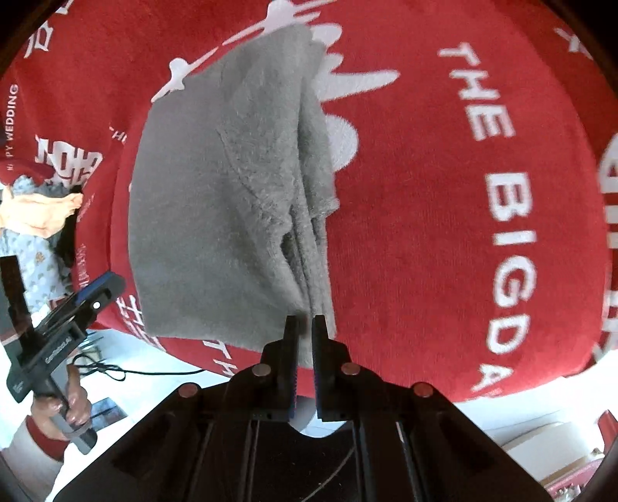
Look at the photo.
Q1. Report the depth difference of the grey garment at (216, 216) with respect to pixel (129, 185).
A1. -174 mm

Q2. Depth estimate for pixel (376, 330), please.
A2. 175 mm

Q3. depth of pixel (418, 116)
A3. 139 mm

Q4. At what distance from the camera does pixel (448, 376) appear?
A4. 153 mm

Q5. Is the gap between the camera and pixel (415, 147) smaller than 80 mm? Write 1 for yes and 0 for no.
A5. 0

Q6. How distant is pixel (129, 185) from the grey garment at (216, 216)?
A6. 331 mm

